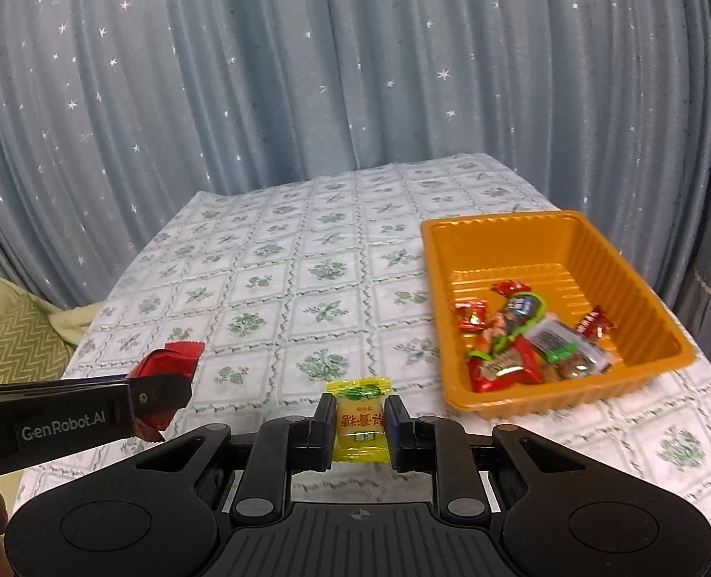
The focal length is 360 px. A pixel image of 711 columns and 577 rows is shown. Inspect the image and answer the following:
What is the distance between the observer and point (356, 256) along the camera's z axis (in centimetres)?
50.9

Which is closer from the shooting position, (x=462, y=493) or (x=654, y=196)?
(x=462, y=493)

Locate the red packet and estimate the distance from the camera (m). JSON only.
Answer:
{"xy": [168, 363], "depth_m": 0.165}

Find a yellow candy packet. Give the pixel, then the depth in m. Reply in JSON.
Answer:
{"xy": [361, 417], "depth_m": 0.132}

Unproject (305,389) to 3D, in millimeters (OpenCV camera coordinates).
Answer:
(-47, 96, 332)

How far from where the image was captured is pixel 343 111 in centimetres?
80.2

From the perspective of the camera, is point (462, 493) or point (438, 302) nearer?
point (462, 493)

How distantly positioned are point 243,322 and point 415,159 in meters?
0.675

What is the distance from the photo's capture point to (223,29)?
669 mm

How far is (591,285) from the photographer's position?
1.136 feet

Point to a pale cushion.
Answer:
(12, 340)

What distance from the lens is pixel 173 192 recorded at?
90.5cm

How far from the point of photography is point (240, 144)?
2.817 feet

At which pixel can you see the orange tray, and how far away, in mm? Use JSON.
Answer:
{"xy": [620, 273], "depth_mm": 293}

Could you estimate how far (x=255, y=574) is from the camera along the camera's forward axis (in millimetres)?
37

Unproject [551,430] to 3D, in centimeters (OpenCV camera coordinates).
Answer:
(15.7, 11.0, 24.1)

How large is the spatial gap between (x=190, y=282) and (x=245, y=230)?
172 millimetres

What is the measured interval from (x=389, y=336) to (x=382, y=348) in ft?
0.061

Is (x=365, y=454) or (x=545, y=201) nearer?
(x=365, y=454)

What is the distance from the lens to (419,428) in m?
0.096

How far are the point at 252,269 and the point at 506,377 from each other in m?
0.397
